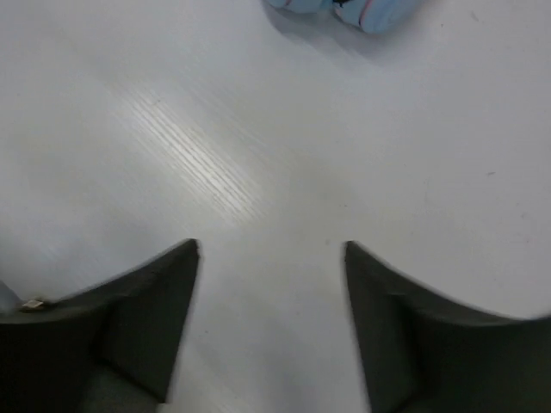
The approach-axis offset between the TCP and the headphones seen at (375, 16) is 19.8 cm.
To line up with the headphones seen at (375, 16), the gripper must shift right.
